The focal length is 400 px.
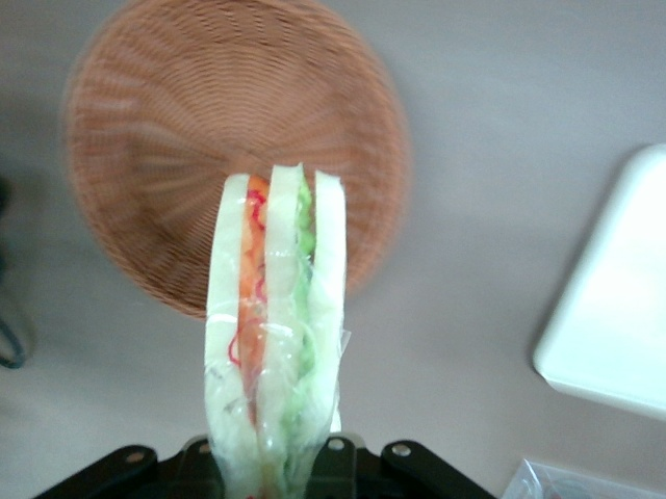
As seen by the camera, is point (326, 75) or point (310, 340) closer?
point (310, 340)

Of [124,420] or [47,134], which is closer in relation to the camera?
[47,134]

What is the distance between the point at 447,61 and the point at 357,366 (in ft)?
1.075

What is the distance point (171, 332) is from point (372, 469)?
0.403 meters

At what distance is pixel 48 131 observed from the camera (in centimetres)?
39.2

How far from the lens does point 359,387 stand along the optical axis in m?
0.472

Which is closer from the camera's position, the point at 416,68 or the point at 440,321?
the point at 416,68

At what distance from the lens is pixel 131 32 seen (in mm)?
322

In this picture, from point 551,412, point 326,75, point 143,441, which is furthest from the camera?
point 143,441

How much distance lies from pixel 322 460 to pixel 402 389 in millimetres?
388

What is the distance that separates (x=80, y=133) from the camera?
343 mm

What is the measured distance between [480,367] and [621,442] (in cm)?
20.5

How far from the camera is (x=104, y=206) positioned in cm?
37.2

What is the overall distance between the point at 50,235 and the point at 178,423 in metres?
0.265

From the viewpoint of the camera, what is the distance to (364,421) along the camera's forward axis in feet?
1.599

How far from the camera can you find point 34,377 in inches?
19.14

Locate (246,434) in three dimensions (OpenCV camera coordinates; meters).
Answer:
(-0.024, 0.048, 0.107)

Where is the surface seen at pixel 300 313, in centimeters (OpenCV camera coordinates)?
(-1.0, 1.7, 11.8)

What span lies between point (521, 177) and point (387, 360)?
0.240m

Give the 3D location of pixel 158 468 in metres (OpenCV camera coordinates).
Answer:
(-0.048, 0.058, 0.108)

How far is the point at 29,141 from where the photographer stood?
0.397 m

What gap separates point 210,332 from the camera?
0.114 meters

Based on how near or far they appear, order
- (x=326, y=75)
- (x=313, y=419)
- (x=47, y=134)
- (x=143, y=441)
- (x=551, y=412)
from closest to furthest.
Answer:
(x=313, y=419) < (x=326, y=75) < (x=47, y=134) < (x=551, y=412) < (x=143, y=441)
